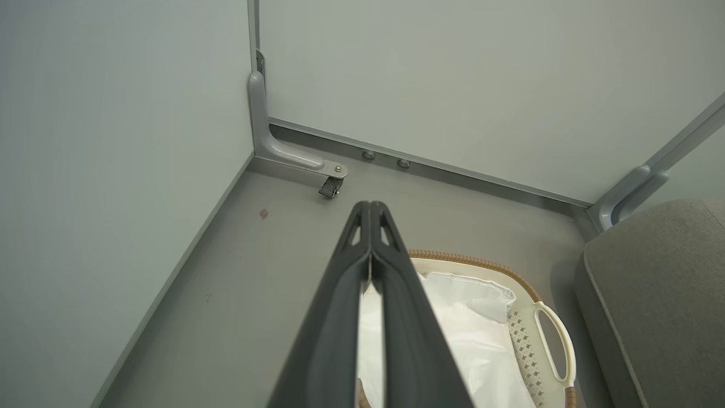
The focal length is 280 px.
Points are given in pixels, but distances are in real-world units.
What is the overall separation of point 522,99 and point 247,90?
56.1 cm

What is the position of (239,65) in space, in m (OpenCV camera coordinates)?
(-0.199, -0.208, 0.439)

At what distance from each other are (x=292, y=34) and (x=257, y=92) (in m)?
0.152

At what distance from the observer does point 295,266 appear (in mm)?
535

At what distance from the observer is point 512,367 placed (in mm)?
424

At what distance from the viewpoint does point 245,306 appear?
1.536 feet

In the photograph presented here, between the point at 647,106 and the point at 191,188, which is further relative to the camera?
the point at 647,106

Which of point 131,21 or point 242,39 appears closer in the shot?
point 131,21

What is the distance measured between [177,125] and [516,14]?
573 mm

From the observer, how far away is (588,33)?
1.597ft

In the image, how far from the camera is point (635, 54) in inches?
19.62

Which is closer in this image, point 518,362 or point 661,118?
point 518,362

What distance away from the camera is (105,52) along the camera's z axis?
8.28 inches

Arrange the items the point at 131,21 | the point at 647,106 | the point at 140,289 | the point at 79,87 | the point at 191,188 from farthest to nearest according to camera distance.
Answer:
1. the point at 647,106
2. the point at 191,188
3. the point at 140,289
4. the point at 131,21
5. the point at 79,87

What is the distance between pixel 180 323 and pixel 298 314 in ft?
0.608

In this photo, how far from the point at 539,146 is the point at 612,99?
6.50 inches

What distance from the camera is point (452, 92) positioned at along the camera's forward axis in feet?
1.960

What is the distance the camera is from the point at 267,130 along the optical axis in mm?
574

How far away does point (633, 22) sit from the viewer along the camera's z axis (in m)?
0.464

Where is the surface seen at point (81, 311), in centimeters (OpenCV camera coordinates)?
(-26.8, 11.2, 24.6)

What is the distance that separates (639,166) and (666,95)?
0.195 m

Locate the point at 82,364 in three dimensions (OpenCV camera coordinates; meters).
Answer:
(-0.284, 0.173, 0.258)

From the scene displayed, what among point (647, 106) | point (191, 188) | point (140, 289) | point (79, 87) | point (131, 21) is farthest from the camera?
point (647, 106)
